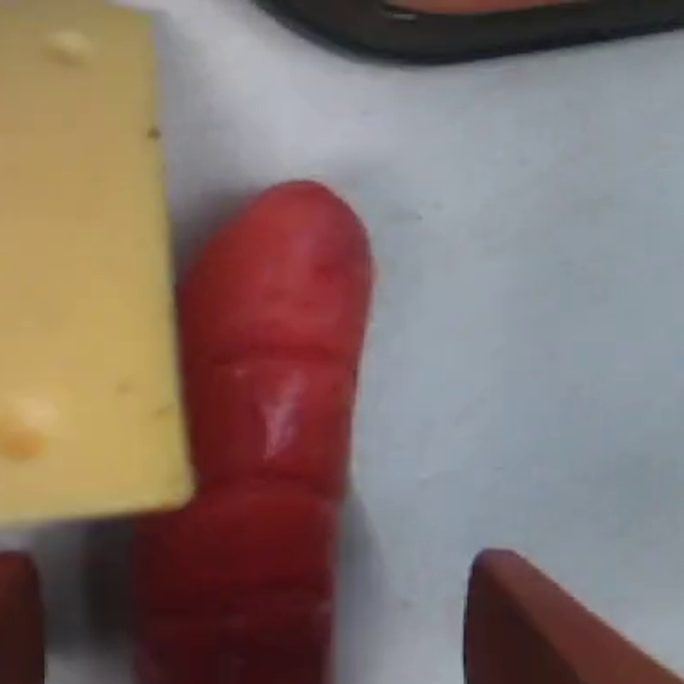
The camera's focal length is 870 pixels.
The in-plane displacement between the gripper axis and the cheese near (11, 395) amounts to 24mm to the left and 41mm up.
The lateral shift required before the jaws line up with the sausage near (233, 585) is 3mm to the left.
